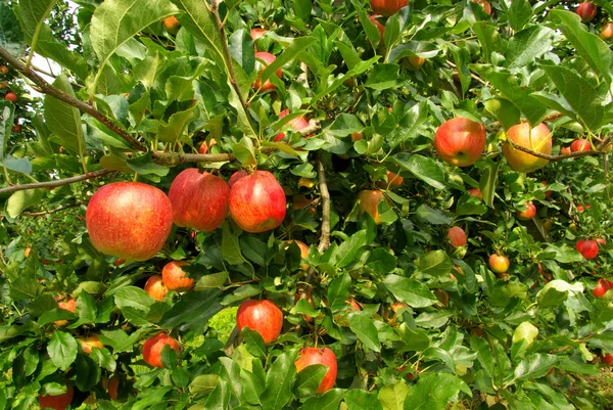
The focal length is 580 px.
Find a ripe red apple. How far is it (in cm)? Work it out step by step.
Pixel: (129, 220)
Opposite edges: (85, 218), (172, 222)
Size in pixels = sqrt((172 - 85)^2 + (222 - 218)^2) = 87 px
True size ≈ 8.3 cm
Depth = focal length * true size / size in pixels = 580 * 8.3 / 87 = 55.3 cm
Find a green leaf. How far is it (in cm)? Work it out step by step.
Pixel: (64, 119)
Opposite edges: (55, 79), (80, 156)
Size in pixels = sqrt((80 - 55)^2 + (156 - 79)^2) = 81 px
True size ≈ 7.0 cm
Depth = focal length * true size / size in pixels = 580 * 7.0 / 81 = 50.1 cm
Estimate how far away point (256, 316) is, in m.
0.640
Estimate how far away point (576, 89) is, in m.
0.520
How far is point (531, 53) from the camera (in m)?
0.707
